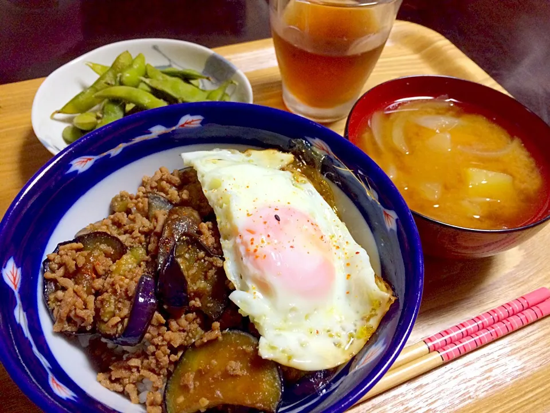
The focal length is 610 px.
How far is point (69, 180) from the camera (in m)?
0.268
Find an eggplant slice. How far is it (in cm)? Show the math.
Location: (86, 269)
Endpoints: (49, 311), (109, 234)
Size in the image = √((109 - 49)² + (311 - 234)²) = 98 px
Physical size ≈ 4.3 cm
Depth = focal length · physical size / size in the image = 610 · 4.3 / 98 = 26.8 cm
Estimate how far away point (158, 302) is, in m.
0.254
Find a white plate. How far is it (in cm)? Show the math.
Location: (105, 55)
Endpoints: (33, 102), (220, 55)
Size in the image = √((220 - 33)² + (102 - 55)²) = 193 px
Physical size ≈ 12.9 cm
Depth = focal length · physical size / size in the image = 610 · 12.9 / 193 = 40.8 cm
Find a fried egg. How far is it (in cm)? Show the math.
Location: (290, 259)
Endpoints: (223, 149), (350, 357)
Size in the image = √((350 - 223)² + (357 - 149)²) = 244 px
Physical size ≈ 10.7 cm
Depth = focal length · physical size / size in the image = 610 · 10.7 / 244 = 26.8 cm
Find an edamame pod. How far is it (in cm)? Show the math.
Location: (97, 86)
Endpoints: (51, 116), (131, 55)
Size in the image = √((131 - 51)² + (116 - 55)²) = 101 px
Physical size ≈ 6.4 cm
Depth = focal length · physical size / size in the image = 610 · 6.4 / 101 = 38.7 cm
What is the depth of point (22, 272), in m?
0.250
